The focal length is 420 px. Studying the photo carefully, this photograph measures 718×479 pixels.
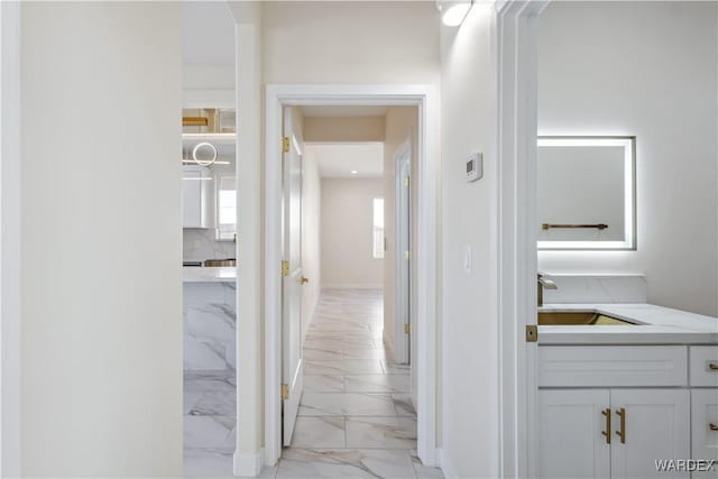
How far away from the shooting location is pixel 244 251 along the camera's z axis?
2.18 meters

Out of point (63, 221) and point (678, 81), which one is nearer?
point (63, 221)

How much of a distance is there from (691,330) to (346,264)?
849 centimetres

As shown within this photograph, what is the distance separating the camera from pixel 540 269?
2.35 metres

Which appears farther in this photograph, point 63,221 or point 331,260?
point 331,260

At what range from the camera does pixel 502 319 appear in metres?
1.45

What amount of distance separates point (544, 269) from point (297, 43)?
1.83 metres

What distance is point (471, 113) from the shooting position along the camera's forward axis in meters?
1.76

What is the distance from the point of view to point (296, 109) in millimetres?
3252

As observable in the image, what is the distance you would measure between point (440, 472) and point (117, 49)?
2346mm

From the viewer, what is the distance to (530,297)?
1439 mm

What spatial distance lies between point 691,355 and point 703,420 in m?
0.24

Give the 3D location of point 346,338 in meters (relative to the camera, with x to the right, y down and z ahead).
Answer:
(-0.16, 1.20, 5.16)

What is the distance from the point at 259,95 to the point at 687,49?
7.59ft

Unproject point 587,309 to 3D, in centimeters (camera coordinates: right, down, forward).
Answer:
(115, 35, 213)

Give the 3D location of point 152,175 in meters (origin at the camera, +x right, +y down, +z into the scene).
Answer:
(-0.48, -0.15, 0.97)

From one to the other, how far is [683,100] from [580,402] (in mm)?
1792

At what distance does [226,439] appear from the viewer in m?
2.60

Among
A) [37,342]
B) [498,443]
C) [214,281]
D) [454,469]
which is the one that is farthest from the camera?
[214,281]

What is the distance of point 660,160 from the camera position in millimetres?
2301

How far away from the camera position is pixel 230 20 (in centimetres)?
306

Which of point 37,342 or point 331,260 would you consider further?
point 331,260

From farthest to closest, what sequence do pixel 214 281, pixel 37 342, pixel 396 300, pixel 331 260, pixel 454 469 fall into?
pixel 331 260, pixel 396 300, pixel 214 281, pixel 454 469, pixel 37 342
